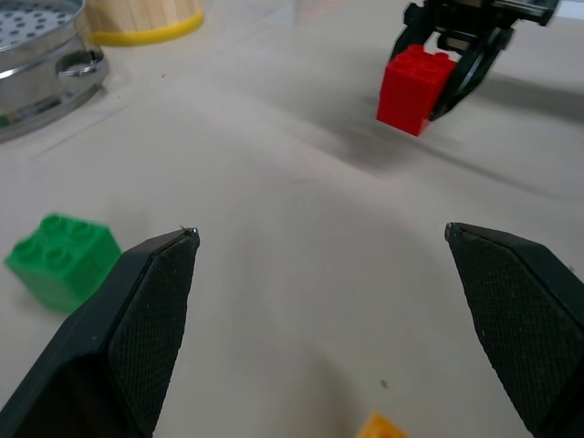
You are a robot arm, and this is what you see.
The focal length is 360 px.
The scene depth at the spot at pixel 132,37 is 15.6 inches.
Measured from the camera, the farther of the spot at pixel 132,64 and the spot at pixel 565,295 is the spot at pixel 132,64.
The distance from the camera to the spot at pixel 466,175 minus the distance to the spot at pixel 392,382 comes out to 3.9 inches.
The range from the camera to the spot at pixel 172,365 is 3.1 inches.
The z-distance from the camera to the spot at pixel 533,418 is 2.7 inches.
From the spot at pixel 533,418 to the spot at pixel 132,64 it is 16.9 inches.
